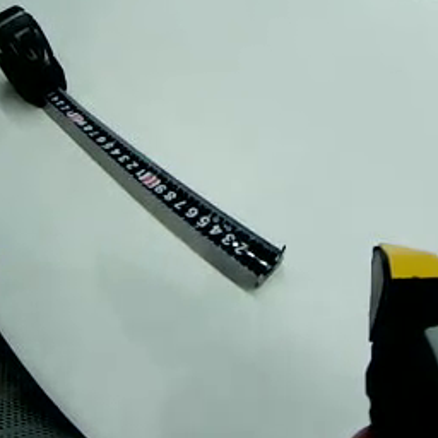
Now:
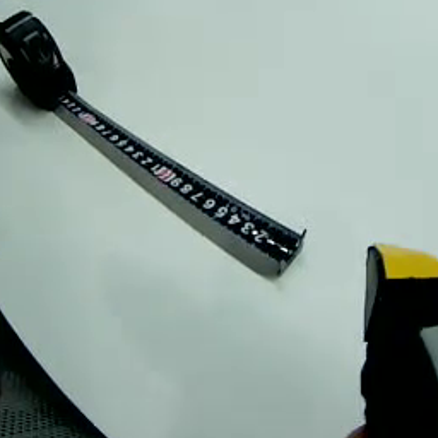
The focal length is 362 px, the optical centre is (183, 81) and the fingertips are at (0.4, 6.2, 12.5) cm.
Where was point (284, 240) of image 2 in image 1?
[264, 254]
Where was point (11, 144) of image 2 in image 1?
[0, 138]
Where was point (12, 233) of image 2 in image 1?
out of view
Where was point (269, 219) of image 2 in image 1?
[250, 232]
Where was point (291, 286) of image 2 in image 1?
[270, 299]
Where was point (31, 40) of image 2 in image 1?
[22, 36]
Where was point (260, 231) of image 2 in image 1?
[241, 243]
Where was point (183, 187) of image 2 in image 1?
[167, 194]
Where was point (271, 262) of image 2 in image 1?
[249, 275]
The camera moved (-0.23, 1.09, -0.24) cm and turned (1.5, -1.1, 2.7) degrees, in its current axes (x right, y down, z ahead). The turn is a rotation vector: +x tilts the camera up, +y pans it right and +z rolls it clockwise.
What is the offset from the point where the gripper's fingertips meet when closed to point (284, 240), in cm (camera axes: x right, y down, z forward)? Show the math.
Match in image 1: (264, 254)
Lens distortion: too large to triangulate
Depth by eye ≈ 18.4 cm
Right of the camera ≈ 5.7 cm
Down from the camera ≈ 9.0 cm
Offset = (right, down, depth) − fingertips = (5.7, 9.0, 18.4) − (0.4, 6.2, 12.5) = (5.3, 2.8, 5.9) cm
Would closing now pinch that exact spot? no
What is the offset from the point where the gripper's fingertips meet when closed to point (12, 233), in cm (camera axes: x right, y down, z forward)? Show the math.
Match in image 1: out of view, so can't triangulate
Depth by eye ≈ 22.9 cm
Right of the camera ≈ -12.6 cm
Down from the camera ≈ 11.2 cm
Offset = (right, down, depth) − fingertips = (-12.6, 11.2, 22.9) − (0.4, 6.2, 12.5) = (-13.0, 5.0, 10.4) cm
Would closing now pinch that exact spot? no
